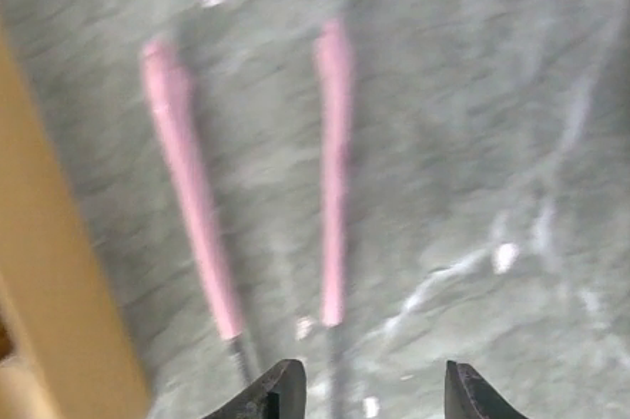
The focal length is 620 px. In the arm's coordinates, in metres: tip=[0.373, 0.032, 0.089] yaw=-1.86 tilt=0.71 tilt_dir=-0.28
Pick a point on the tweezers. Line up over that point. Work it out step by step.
Tweezers: pixel (167, 76)
Going straight down, the gripper lands at: (386, 313)
Offset right in the image: about -0.070 m
Offset up in the image: about 0.081 m
Image right, in the arm's axes = (cos(yaw), sin(yaw)) = (cos(-1.86), sin(-1.86)) = (-0.285, -0.958)
Image up, in the arm's axes = (-sin(yaw), cos(yaw)) = (0.958, -0.285)
Move = offset right * image right + offset up * image up = -0.070 * (-0.285, -0.958) + 0.081 * (0.958, -0.285) = (0.098, 0.044) m
New position = tip + move = (0.373, 0.032) + (0.098, 0.044) = (0.471, 0.076) m
Length of the move = sqrt(0.098^2 + 0.044^2) = 0.107 m
Lined up to begin with (within 0.02 m)? 0.107 >= 0.02, so no
